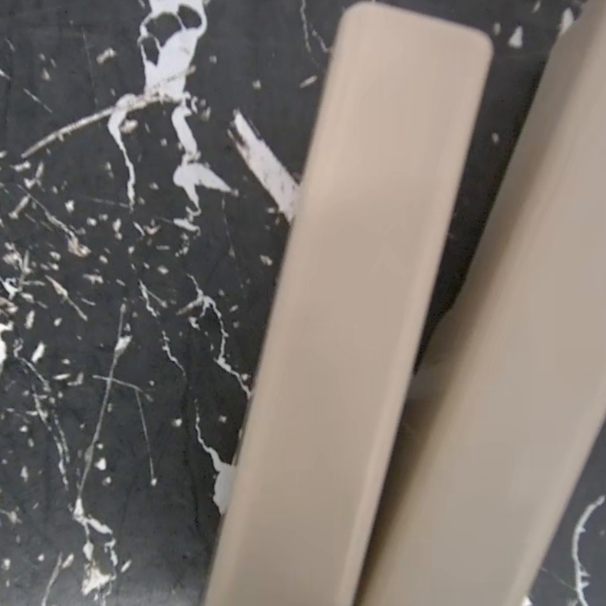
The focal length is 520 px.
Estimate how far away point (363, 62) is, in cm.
8.8
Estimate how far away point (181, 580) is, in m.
0.126
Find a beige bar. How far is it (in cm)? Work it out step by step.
Pixel: (406, 75)
Edges: (256, 382), (398, 418)
Span in pixels = √((398 − 256)² + (418 − 382)²) = 146 px
True span ≈ 2.6 cm
Distance = focal length × true span / span in pixels = 520 × 2.6 / 146 = 9.3 cm
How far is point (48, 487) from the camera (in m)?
0.127
